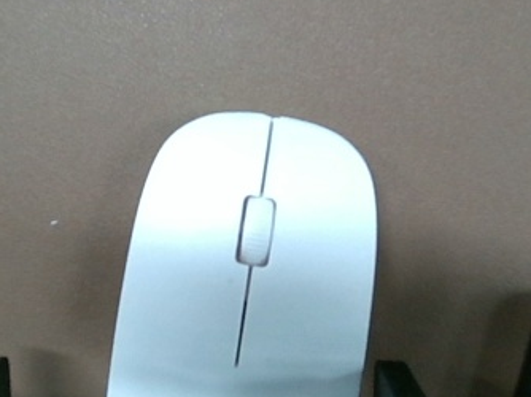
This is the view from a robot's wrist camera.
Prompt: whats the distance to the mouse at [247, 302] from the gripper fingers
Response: 0.036 m

